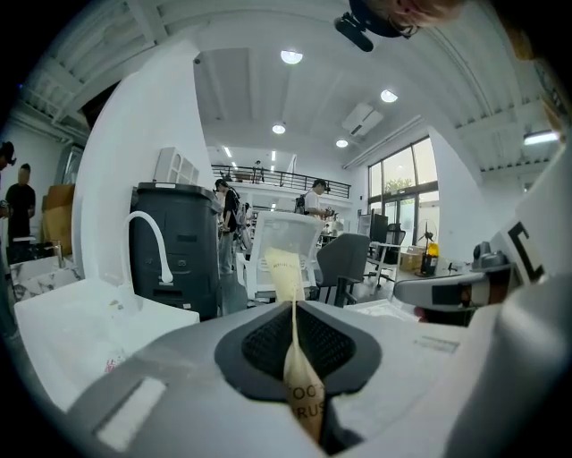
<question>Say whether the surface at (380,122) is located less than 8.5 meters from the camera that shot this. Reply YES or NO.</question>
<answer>YES</answer>
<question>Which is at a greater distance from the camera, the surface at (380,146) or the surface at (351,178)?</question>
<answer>the surface at (351,178)</answer>
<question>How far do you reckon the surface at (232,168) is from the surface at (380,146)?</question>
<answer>6.1 meters</answer>
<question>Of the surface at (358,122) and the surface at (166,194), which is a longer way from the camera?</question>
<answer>the surface at (358,122)</answer>
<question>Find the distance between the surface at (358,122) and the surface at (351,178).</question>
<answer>2.8 meters</answer>
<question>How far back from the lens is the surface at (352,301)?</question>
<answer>0.4 meters</answer>
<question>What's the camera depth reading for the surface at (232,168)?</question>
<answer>5.4 meters</answer>
